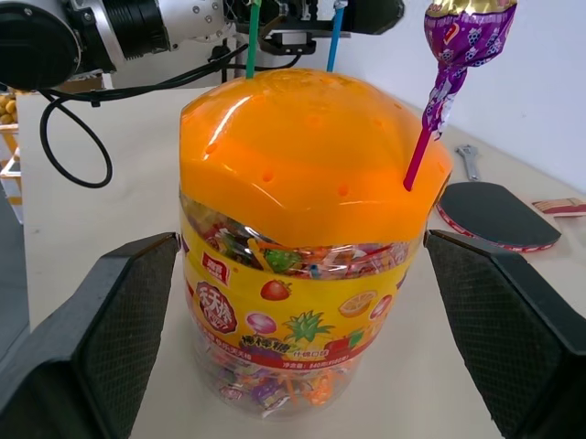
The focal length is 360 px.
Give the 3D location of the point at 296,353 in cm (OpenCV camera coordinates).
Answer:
(0.4, 6.4, 16.9)

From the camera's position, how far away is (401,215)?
0.129 metres

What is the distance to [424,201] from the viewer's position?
13.2 cm

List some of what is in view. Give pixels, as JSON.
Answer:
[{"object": "red-edged black paddle", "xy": [495, 214]}]

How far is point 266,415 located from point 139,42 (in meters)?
0.293

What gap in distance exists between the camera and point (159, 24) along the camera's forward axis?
288 millimetres

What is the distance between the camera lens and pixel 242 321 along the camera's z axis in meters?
0.163

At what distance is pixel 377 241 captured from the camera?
134 millimetres

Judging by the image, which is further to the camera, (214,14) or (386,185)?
(214,14)

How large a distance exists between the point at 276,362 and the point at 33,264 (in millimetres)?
251

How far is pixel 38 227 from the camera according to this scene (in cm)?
34.1

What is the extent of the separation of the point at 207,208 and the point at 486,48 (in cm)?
10.6

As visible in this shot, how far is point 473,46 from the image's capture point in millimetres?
97

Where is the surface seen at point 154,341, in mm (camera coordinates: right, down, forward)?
(-30, 29, 82)

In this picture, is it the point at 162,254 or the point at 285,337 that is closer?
the point at 162,254

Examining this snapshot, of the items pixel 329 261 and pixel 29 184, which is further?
pixel 29 184

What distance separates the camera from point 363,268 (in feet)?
0.460

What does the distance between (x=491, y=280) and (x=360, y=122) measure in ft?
0.270
